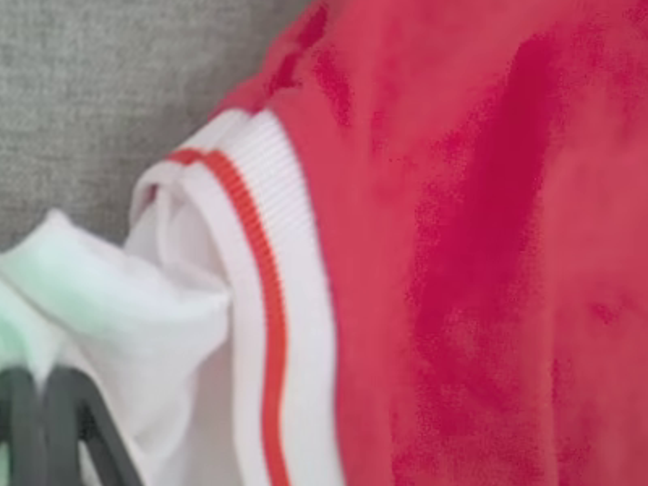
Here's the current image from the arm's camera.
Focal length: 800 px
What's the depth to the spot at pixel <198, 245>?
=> 11.1 cm
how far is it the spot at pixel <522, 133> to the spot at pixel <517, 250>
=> 2.1 cm
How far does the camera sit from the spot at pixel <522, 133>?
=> 15.3 cm
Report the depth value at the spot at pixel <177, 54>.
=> 13.0 cm
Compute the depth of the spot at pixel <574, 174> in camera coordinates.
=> 15.9 cm
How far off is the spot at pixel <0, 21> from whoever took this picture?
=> 11.5 cm
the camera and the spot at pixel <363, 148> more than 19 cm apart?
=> No
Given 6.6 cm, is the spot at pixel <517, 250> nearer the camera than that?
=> No
